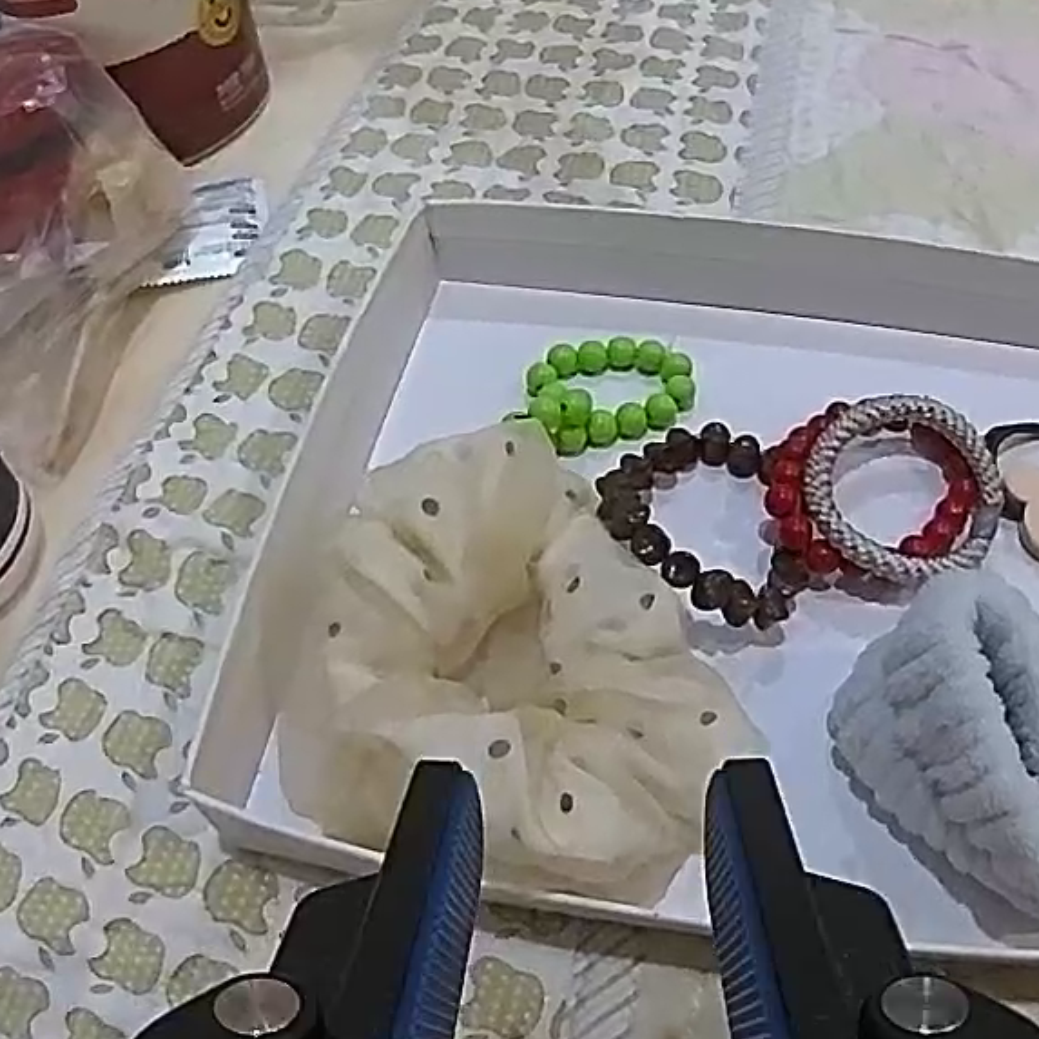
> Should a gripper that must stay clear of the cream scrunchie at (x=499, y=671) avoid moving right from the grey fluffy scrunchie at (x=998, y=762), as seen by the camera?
No.
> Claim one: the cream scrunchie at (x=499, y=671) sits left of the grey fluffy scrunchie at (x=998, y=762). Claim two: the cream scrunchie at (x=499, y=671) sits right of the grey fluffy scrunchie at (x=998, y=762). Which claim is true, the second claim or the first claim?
The first claim.
